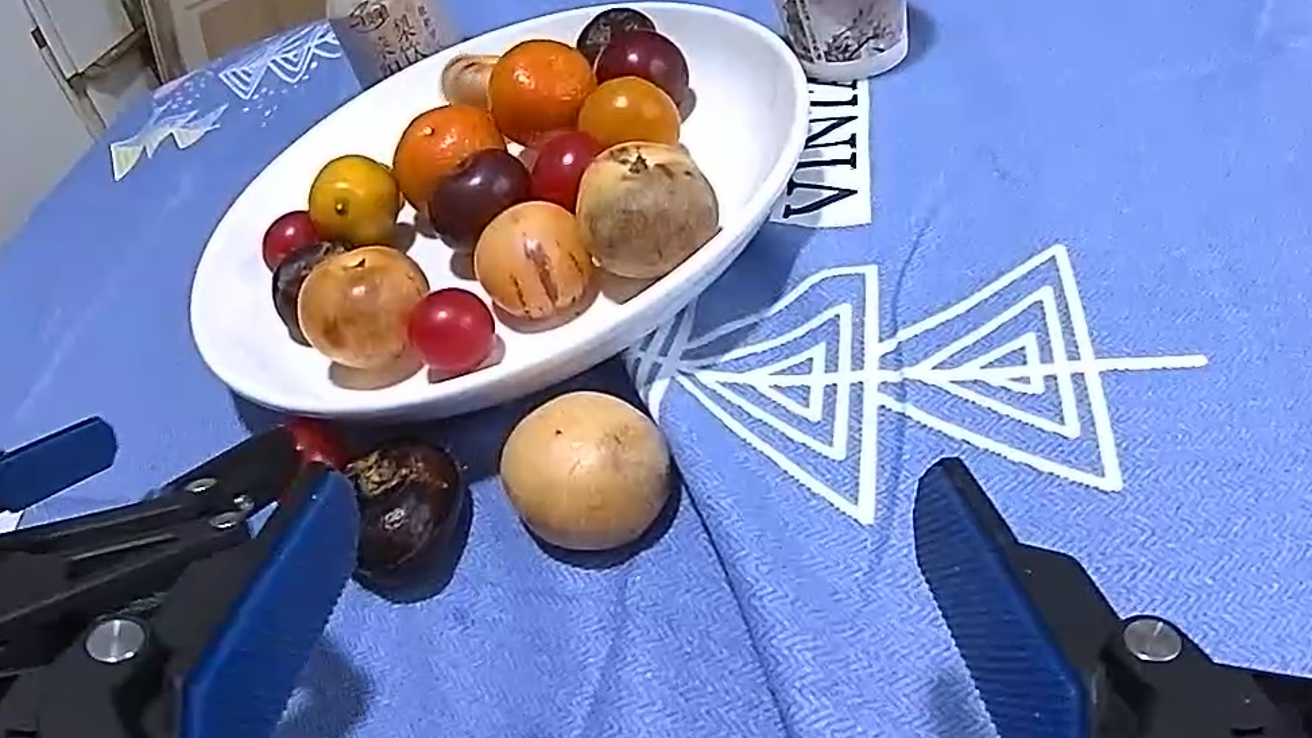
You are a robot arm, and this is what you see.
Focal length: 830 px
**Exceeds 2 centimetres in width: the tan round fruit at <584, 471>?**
yes

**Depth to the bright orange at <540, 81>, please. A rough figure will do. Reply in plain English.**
Somewhere near 32 centimetres.

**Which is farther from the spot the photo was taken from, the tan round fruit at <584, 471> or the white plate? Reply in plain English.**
My answer is the white plate.

